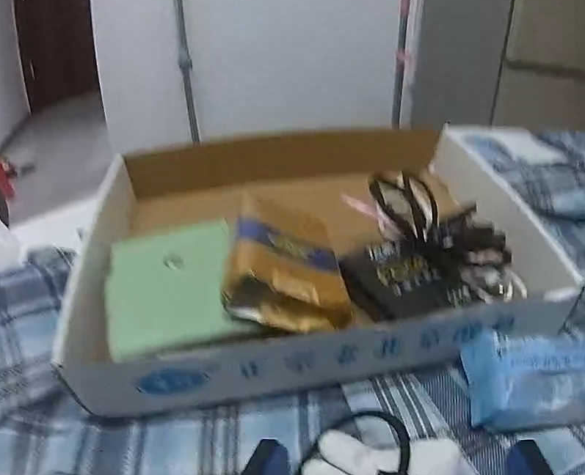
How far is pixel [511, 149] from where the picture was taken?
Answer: About 0.419 m.
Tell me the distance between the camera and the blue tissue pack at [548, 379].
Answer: About 0.156 m.
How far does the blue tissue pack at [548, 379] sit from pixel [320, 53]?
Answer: About 1.281 m.
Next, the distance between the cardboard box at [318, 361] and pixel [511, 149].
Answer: About 0.352 m.
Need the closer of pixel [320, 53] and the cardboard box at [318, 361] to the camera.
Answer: The cardboard box at [318, 361].
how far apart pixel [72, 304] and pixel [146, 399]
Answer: About 0.055 m.
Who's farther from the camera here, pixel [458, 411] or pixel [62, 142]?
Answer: Pixel [62, 142].
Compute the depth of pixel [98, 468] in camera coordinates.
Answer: About 0.165 m.
